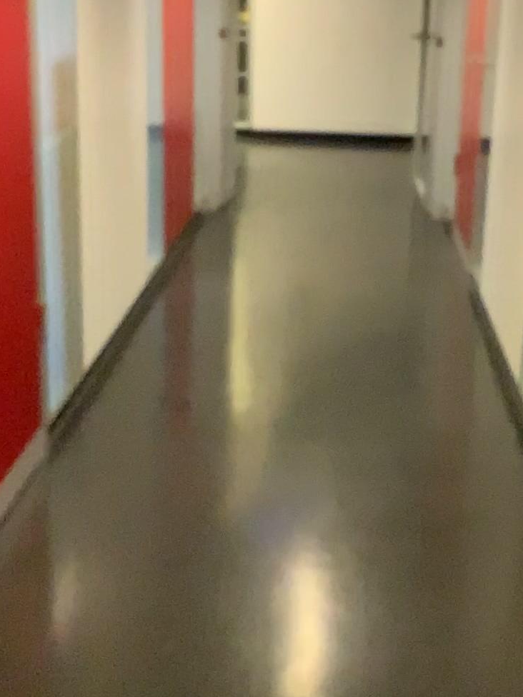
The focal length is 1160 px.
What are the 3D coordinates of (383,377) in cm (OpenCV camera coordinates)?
(45, 11, 424)

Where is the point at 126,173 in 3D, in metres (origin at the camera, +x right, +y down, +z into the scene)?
(-0.52, -0.68, 4.48)

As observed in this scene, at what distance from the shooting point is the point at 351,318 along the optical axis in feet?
16.1

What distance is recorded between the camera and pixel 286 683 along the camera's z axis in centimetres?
245

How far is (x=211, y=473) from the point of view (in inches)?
135

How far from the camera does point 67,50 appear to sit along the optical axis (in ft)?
11.4

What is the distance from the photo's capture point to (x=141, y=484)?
337 centimetres

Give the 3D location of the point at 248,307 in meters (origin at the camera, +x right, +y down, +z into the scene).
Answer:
(-0.05, -0.18, 4.97)

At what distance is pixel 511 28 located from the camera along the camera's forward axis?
4464 mm

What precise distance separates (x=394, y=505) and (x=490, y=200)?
1.90 metres

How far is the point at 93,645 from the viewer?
101 inches

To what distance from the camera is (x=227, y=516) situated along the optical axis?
3.17 m

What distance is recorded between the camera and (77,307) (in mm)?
3925
